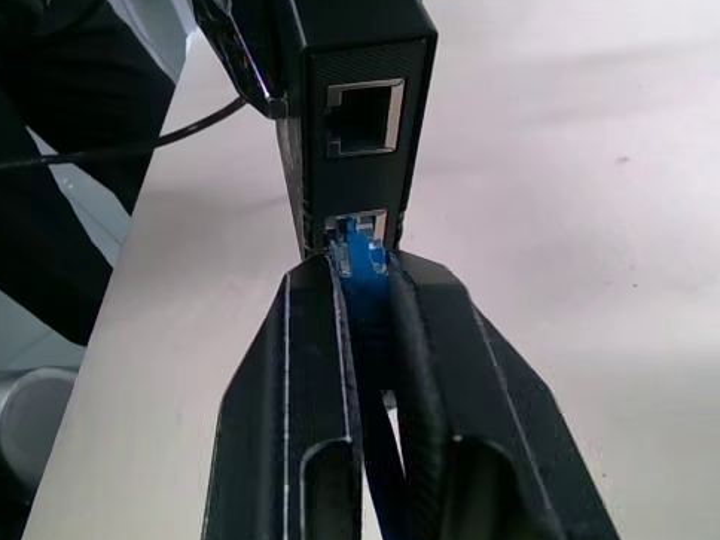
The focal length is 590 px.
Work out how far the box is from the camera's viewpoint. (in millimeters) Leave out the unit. 78
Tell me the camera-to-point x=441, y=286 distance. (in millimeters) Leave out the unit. 78
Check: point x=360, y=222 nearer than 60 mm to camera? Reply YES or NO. NO
